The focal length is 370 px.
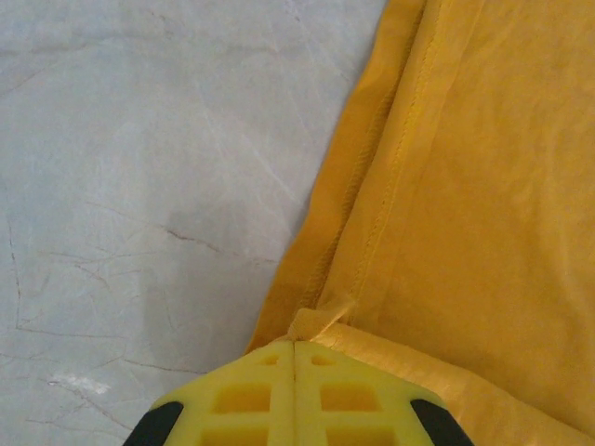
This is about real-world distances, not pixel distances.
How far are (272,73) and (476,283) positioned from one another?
0.14 m

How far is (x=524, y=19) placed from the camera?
7.19 inches

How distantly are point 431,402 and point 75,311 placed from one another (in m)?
0.13

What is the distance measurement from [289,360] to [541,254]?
163mm

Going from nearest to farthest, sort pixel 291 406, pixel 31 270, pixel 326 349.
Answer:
pixel 291 406 → pixel 326 349 → pixel 31 270

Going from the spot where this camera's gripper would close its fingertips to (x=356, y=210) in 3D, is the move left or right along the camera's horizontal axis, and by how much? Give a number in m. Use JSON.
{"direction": "right", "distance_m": 0.027}

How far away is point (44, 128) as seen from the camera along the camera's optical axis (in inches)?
5.37

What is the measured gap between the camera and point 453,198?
172mm

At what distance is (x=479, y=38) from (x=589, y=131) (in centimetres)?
7.9

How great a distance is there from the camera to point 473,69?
0.575ft

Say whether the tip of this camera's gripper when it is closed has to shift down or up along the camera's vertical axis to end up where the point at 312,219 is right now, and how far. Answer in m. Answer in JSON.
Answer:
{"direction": "up", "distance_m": 0.037}

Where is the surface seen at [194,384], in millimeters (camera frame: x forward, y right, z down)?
(69, -19, 31)

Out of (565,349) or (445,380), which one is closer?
(445,380)

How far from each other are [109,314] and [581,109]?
24.7 cm

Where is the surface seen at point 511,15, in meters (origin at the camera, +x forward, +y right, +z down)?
(0.181, 0.110, -0.105)

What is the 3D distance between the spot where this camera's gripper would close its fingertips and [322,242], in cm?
6.9

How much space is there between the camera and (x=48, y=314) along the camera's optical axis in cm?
13.6

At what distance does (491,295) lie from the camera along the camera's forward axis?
0.17 metres

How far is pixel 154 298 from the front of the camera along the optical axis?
0.14 meters

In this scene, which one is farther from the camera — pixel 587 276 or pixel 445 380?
pixel 587 276

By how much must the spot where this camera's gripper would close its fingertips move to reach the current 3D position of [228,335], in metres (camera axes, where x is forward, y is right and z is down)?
(0.057, -0.027, 0.011)

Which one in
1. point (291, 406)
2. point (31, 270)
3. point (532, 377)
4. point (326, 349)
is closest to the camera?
point (291, 406)

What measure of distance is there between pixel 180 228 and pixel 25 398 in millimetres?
84

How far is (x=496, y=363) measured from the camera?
0.17 metres

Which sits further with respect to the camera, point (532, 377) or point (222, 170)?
point (532, 377)

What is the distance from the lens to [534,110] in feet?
0.60

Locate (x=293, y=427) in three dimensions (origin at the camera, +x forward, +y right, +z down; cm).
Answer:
(5.6, 0.0, 3.2)
